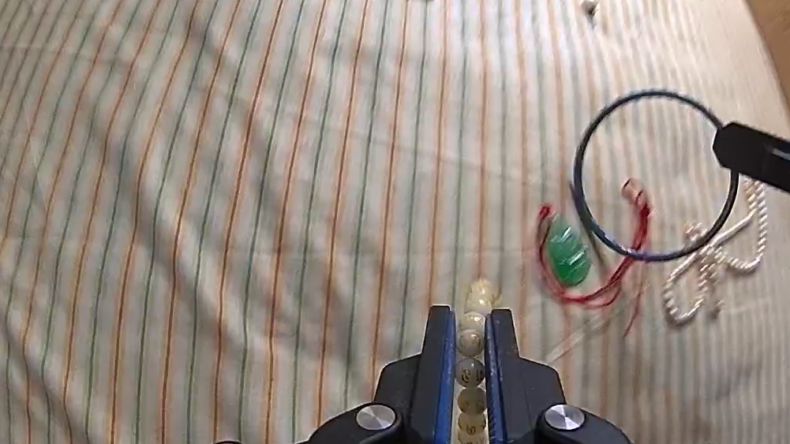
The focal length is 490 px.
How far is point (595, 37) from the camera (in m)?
0.25
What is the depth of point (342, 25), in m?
0.20
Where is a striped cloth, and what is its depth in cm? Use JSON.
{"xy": [168, 162], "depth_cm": 15.1}
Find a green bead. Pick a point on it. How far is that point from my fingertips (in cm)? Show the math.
Where the fingertips would meet: pixel (464, 326), depth ≈ 13.1 cm
Green bead: pixel (567, 254), depth ≈ 19.7 cm
Ahead = object depth - fingertip depth = 19.7 - 13.1 = 6.6 cm
Right of the fingertips ≈ 4.2 cm
Down from the fingertips ≈ -1.2 cm
Straight-line distance = √(ahead² + right² + down²) = √(6.6² + 4.2² + (-1.2)²) = 7.9 cm
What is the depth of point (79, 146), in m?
0.14
